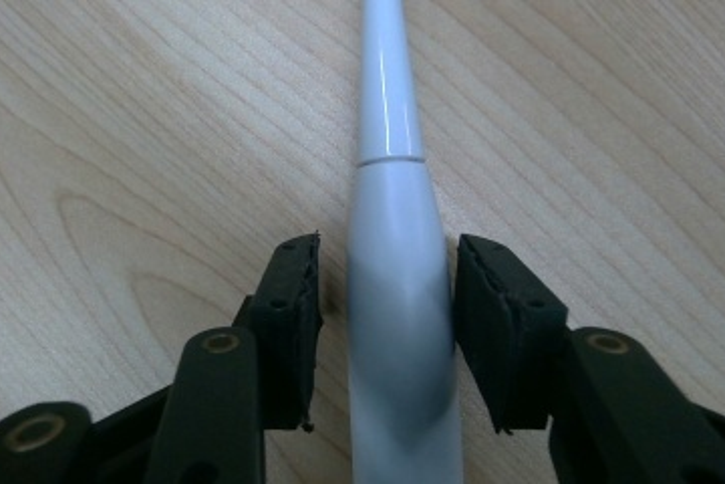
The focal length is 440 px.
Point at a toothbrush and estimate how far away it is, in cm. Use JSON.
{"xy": [403, 400], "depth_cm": 8.2}
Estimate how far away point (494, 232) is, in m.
0.114
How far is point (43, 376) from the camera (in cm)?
11.3
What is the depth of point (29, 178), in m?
0.113
